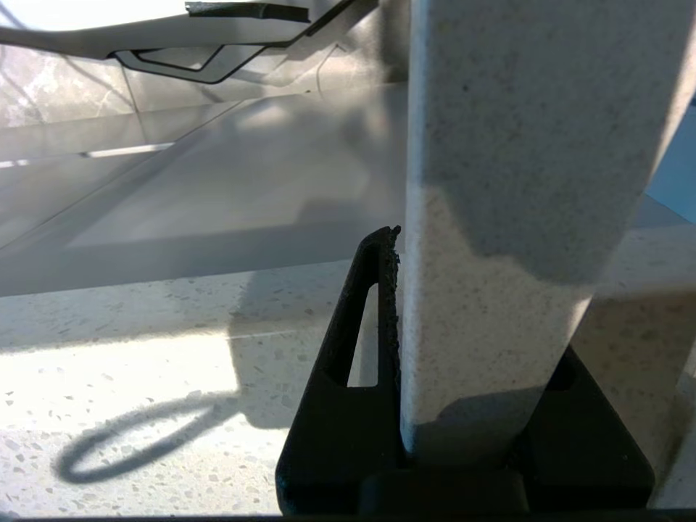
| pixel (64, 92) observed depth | 94.3 cm |
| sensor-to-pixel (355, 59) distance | 90.2 cm |
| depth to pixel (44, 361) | 15.2 cm |
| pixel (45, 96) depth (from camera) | 94.6 cm |
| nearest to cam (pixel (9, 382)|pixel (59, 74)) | pixel (9, 382) |
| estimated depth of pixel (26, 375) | 15.5 cm |
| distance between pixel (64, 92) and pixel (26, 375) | 97.2 cm |
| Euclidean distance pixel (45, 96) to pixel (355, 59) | 59.9 cm |
